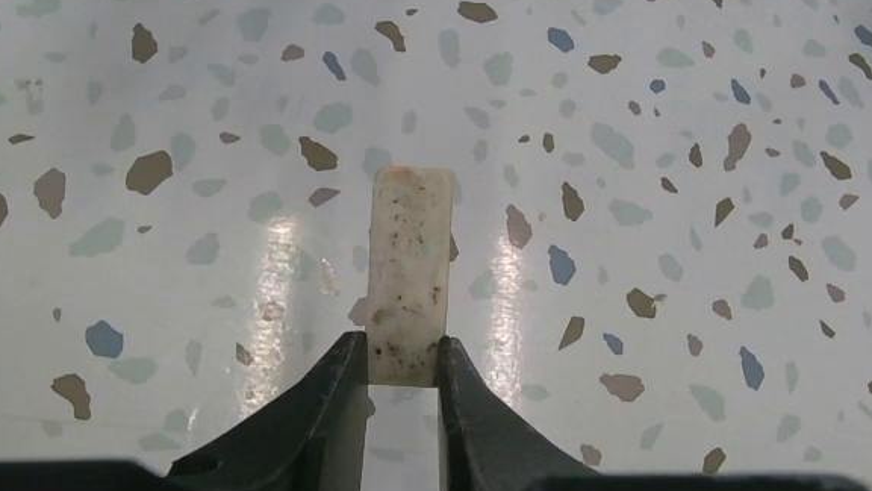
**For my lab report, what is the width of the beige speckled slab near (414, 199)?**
19mm

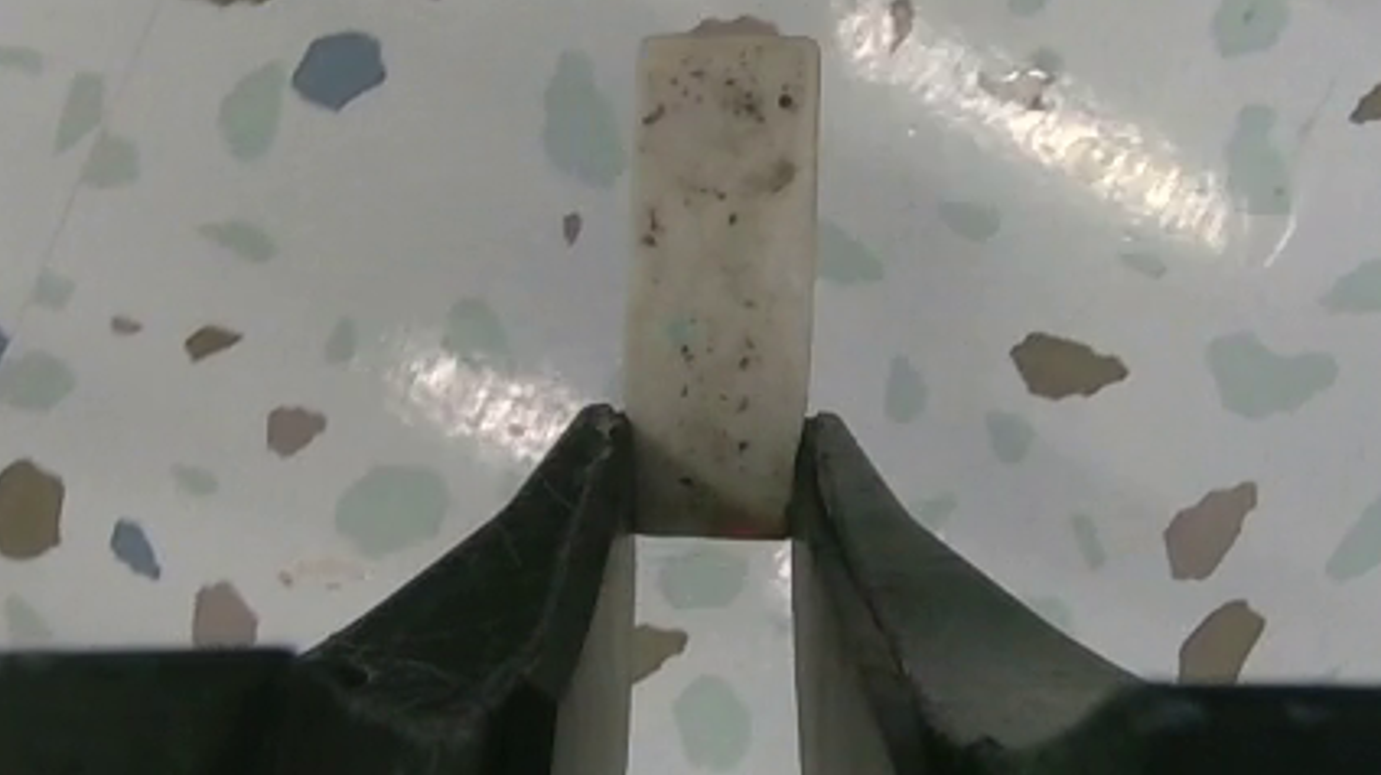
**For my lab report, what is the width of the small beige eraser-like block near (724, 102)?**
20mm

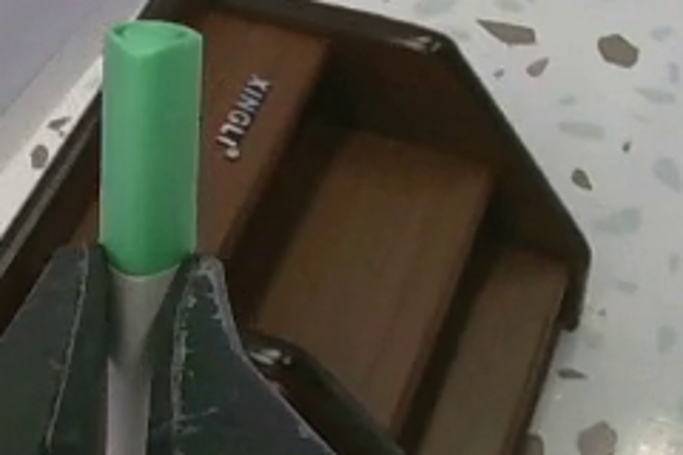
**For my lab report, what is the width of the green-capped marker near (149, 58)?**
11mm

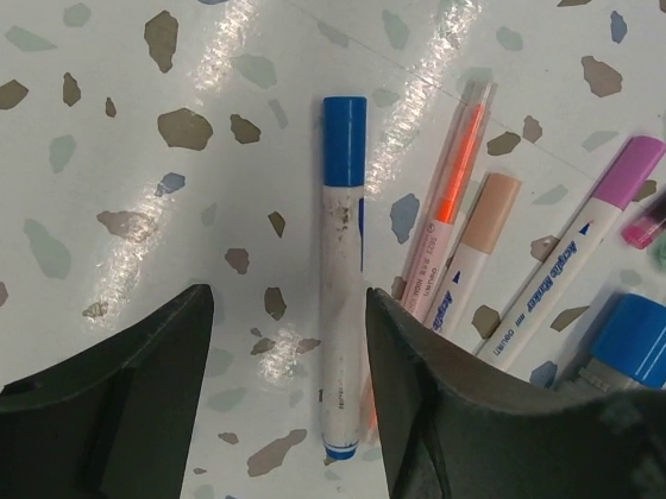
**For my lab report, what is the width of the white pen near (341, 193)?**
15mm

